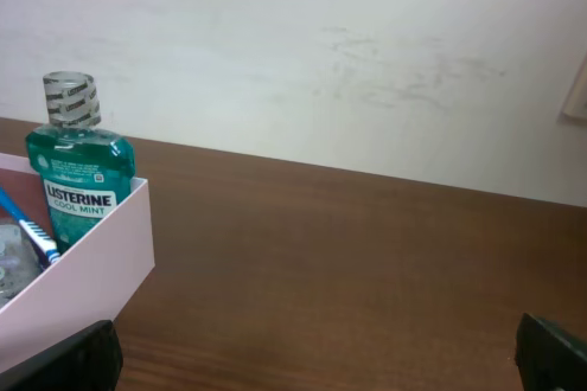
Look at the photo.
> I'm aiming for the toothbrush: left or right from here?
Left.
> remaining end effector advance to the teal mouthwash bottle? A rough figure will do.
19 centimeters.
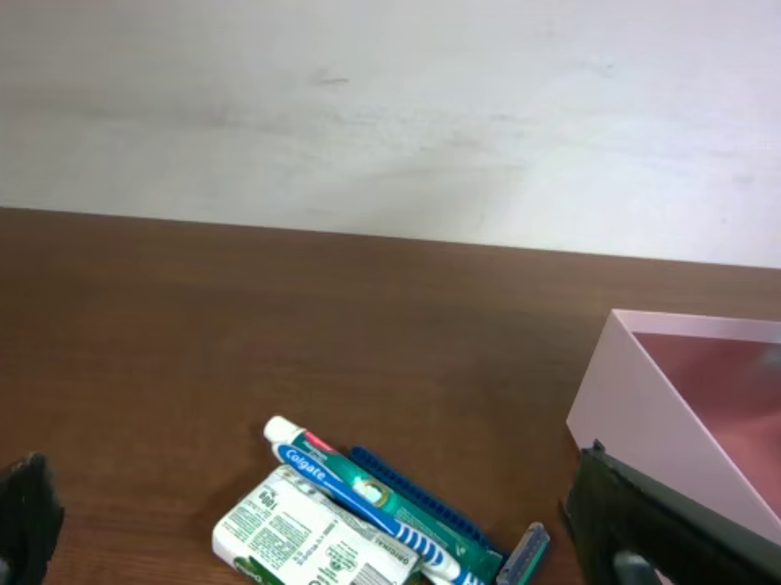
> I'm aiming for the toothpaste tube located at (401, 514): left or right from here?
Right.
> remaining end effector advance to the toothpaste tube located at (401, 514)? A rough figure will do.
12 centimeters.
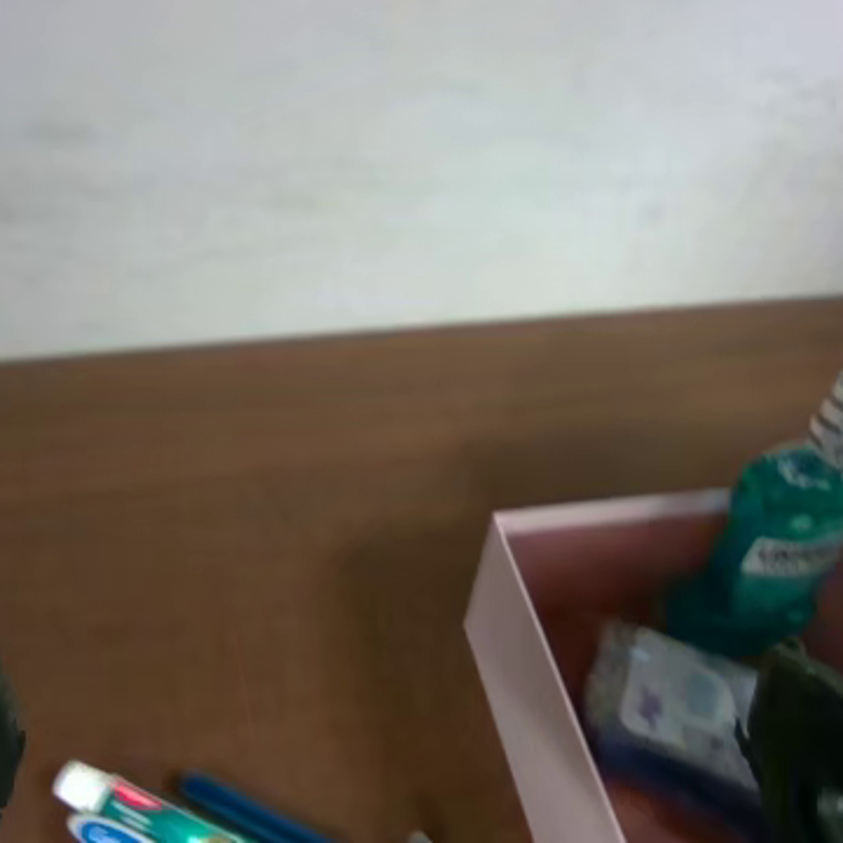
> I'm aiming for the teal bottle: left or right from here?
Right.
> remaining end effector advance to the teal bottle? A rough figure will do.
22 centimeters.
